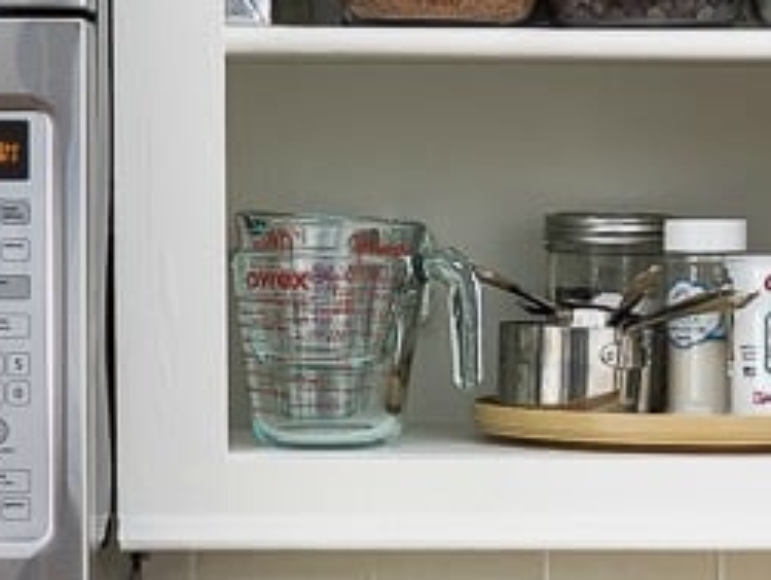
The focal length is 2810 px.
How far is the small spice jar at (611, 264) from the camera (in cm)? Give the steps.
Endpoints: (544, 257), (663, 257)
Actual size ≈ 8.1 cm
Apparent size = 663 − 544 = 119 px
Distance = focal length × actual size / apparent size = 2810 × 8.1 / 119 = 191.3 cm
